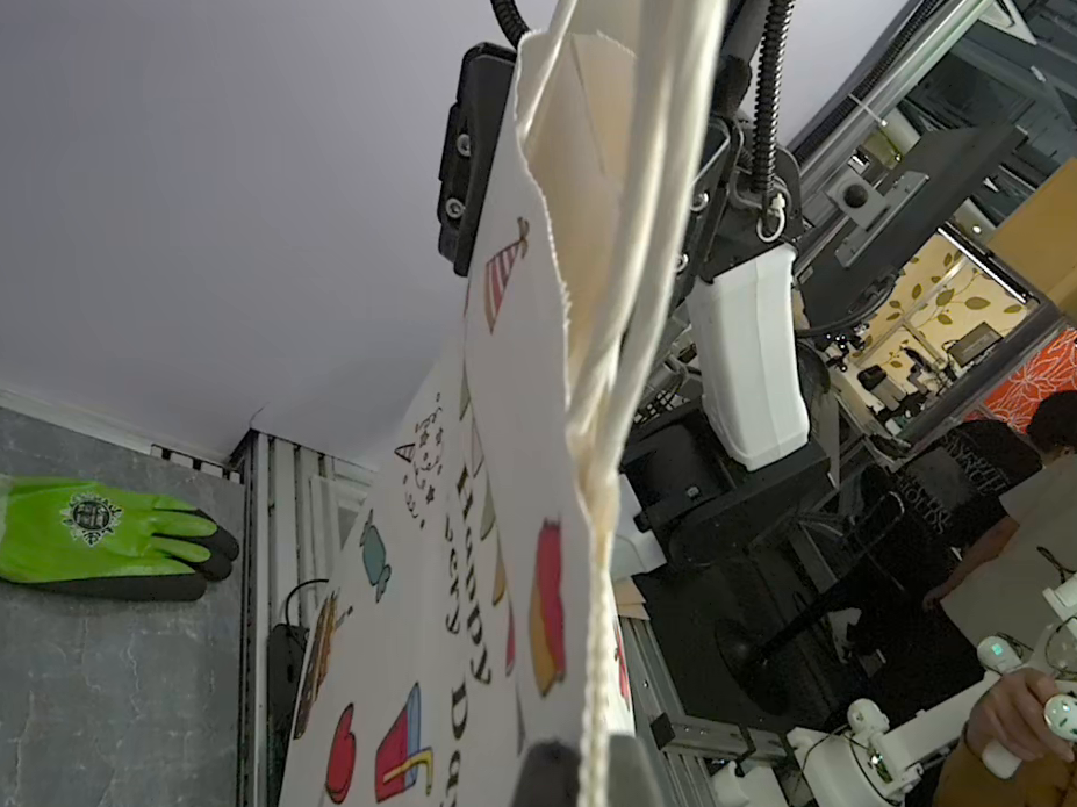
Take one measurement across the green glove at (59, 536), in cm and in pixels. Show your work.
Real size: about 8.1 cm
Edges: (54, 591), (66, 480)
Size in the image = sqrt((66 - 54)^2 + (591 - 480)^2) = 112 px
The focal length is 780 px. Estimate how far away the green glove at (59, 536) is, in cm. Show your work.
Distance from the camera = focal length * real size / size in the image = 780 * 8.1 / 112 = 56.4 cm
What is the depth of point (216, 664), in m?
0.614
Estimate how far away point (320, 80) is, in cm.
61.2
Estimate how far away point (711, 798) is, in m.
0.920
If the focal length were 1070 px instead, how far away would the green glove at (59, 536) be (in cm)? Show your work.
Distance from the camera = focal length * real size / size in the image = 1070 * 8.1 / 112 = 77.4 cm
